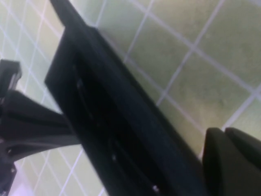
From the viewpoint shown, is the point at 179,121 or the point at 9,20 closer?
the point at 179,121

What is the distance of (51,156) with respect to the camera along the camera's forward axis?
1.079ft

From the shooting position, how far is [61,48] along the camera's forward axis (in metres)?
0.220

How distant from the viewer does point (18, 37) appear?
0.365 m

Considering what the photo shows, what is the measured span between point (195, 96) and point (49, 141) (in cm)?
12.3

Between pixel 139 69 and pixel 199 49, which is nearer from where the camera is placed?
pixel 199 49

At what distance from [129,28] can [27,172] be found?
0.298 m

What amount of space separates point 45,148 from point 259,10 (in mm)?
183

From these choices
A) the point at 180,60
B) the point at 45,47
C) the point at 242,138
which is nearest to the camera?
the point at 242,138

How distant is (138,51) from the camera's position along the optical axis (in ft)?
0.659

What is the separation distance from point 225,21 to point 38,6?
247mm

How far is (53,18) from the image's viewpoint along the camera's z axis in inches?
11.42

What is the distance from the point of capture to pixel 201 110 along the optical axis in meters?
0.167

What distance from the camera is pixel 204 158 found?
0.392ft

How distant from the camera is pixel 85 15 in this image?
0.245m

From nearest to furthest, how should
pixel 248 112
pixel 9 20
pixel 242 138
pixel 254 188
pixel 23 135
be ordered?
pixel 254 188 → pixel 242 138 → pixel 248 112 → pixel 23 135 → pixel 9 20

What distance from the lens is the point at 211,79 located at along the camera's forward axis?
6.26 inches

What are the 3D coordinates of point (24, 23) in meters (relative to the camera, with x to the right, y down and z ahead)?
(-0.146, -0.110, 0.346)

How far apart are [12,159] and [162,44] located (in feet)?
0.480

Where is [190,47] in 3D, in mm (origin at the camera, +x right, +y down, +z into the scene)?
(41, -38, 167)

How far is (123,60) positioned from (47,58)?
5.52 inches

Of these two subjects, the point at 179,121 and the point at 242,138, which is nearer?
the point at 242,138

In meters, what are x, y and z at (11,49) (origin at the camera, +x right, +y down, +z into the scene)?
(-0.185, -0.085, 0.389)
